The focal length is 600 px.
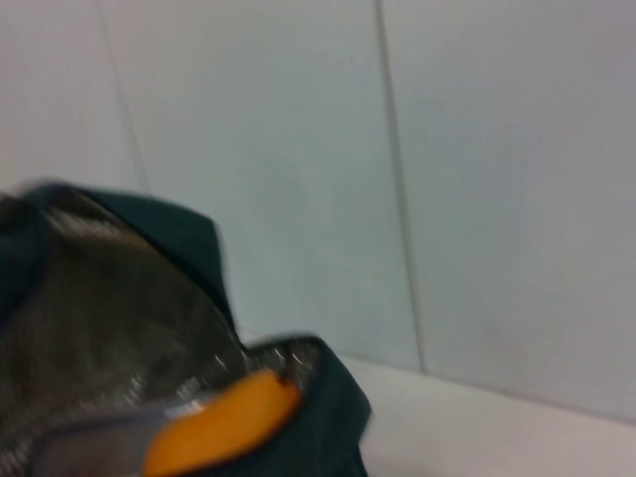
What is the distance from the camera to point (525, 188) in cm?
40.1

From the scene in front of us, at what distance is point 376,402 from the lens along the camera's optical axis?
50.0cm

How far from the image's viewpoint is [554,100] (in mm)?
371

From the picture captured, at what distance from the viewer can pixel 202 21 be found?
0.544 metres

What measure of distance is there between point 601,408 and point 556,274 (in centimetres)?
10.4

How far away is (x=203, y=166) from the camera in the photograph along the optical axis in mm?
619

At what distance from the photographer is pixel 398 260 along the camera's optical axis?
48.9 cm

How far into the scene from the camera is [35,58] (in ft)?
2.476

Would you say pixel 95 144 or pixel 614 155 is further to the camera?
pixel 95 144

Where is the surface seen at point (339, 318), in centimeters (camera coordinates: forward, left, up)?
(56.5, -1.4, -7.4)

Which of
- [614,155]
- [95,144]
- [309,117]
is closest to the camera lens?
[614,155]

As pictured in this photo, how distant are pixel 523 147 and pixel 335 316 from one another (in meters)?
0.249

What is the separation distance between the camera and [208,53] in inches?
21.85

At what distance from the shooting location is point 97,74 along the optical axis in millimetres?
680

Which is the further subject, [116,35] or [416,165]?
[116,35]

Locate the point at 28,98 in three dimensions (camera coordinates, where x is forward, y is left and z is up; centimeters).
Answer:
(80.4, 39.2, 18.7)

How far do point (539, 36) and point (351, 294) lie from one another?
0.879 ft

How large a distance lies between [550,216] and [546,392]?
140 mm

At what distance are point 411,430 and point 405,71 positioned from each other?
0.866 feet

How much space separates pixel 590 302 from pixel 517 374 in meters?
0.089

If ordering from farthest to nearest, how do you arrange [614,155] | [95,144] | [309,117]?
[95,144], [309,117], [614,155]

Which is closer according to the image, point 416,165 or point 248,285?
point 416,165

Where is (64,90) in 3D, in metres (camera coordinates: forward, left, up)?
(0.740, 0.317, 0.182)
